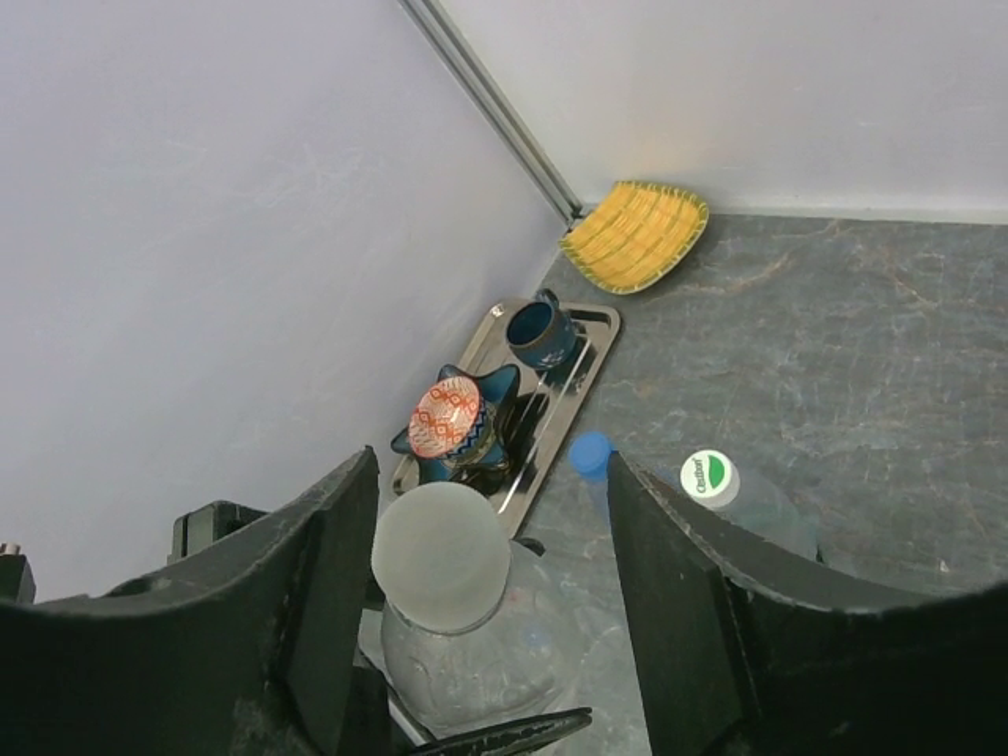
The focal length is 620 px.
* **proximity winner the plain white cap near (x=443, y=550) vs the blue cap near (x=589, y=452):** the plain white cap
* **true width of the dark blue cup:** 9.3 cm
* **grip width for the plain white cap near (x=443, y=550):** 3.1 cm
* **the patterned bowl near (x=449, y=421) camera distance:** 79.5 cm
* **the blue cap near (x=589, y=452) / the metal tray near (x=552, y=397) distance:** 36.1 cm
